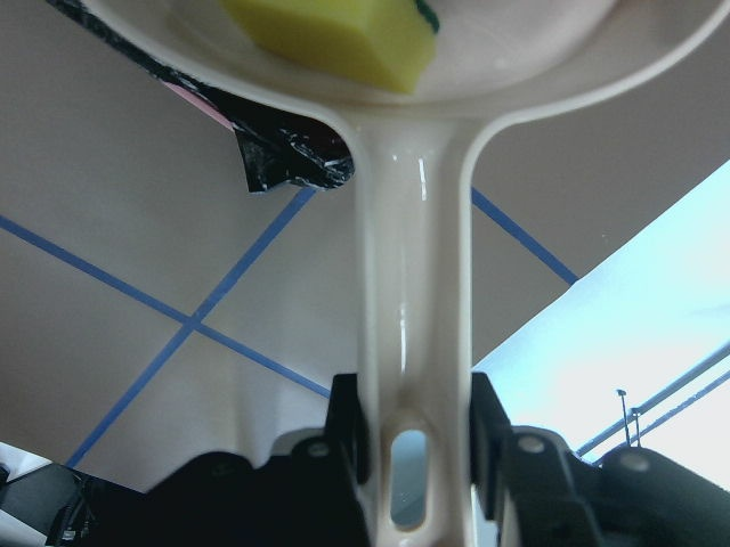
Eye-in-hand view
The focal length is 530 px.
- distance camera the spot at pixel column 13, row 152
- 14 inches.
- What's the distance to the spot at pixel column 664, row 291 from the camera position?
- Close to 50 inches.
- Looking at this photo, what's the depth of the spot at pixel column 286, row 459?
- The camera is 4 inches from the spot at pixel column 286, row 459.
- In this picture, how far from the camera is the spot at pixel column 649, row 315?
- It's 52 inches away.
- Need to know the nearer one: the spot at pixel column 507, row 329 or the spot at pixel column 704, row 407.
- The spot at pixel column 507, row 329 is the nearer one.
